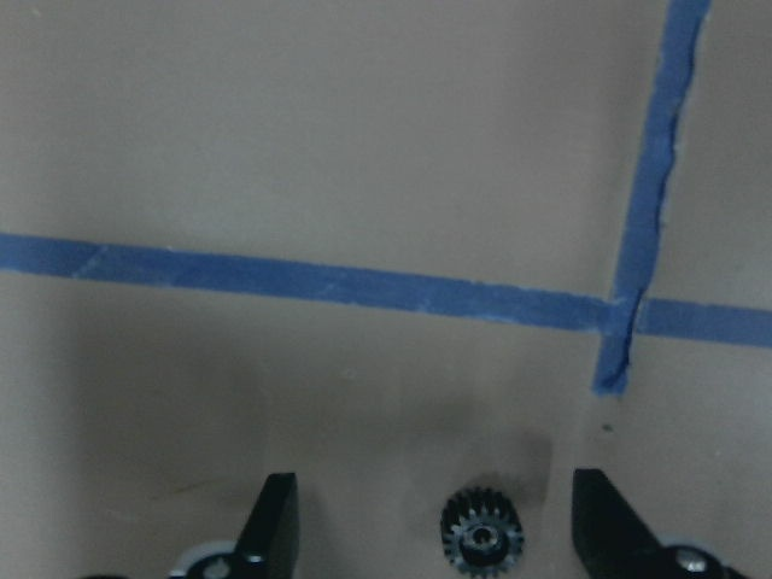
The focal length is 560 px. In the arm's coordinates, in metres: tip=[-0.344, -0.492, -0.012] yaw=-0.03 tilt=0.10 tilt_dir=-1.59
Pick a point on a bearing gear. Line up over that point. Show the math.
Bearing gear: pixel (480, 530)
Going straight down, the gripper lands at: (432, 491)
Error right in the picture: about 0.012 m
Error up in the picture: about -0.007 m
Picture right, in the arm's axes = (cos(yaw), sin(yaw)) = (cos(-0.03), sin(-0.03)) = (1.000, -0.030)
Picture up, in the arm's axes = (-sin(yaw), cos(yaw)) = (0.030, 1.000)
Move = error right * picture right + error up * picture up = 0.012 * (1.000, -0.030) + (-0.007) * (0.030, 1.000) = (0.012, -0.007) m
Target = tip + move = (-0.344, -0.492) + (0.012, -0.007) = (-0.332, -0.499) m
Length of the move = sqrt(0.012^2 + (-0.007)^2) = 0.014 m
Lined up before moving (within 0.02 m)? 0.014 < 0.02, so yes
